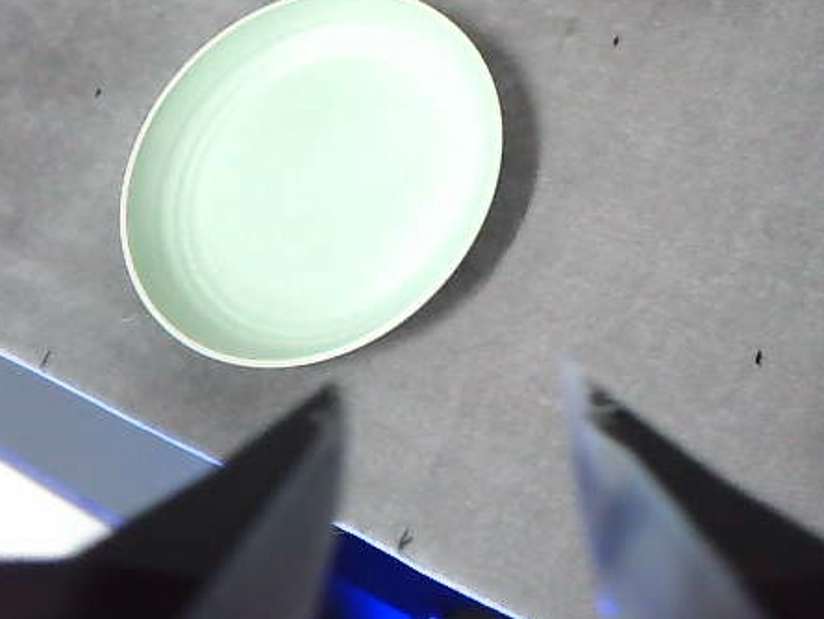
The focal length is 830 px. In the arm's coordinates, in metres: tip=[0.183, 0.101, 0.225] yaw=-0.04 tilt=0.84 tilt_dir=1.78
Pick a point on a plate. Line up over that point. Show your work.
Plate: pixel (310, 182)
Where the gripper would land: (604, 535)
Offset right in the image ≈ -0.133 m
Offset up in the image ≈ 0.165 m
Image right, in the arm's axes = (cos(yaw), sin(yaw)) = (cos(-0.04), sin(-0.04)) = (0.999, -0.040)
Image up, in the arm's axes = (-sin(yaw), cos(yaw)) = (0.040, 0.999)
Move = offset right × image right + offset up × image up = -0.133 × (0.999, -0.040) + 0.165 × (0.040, 0.999) = (-0.126, 0.170) m
New position = tip + move = (0.183, 0.101) + (-0.126, 0.170) = (0.057, 0.271) m
Length of the move = √((-0.126)² + 0.170²) = 0.212 m
Lined up to begin with (within 0.02 m)? 0.212 ≥ 0.02, so no
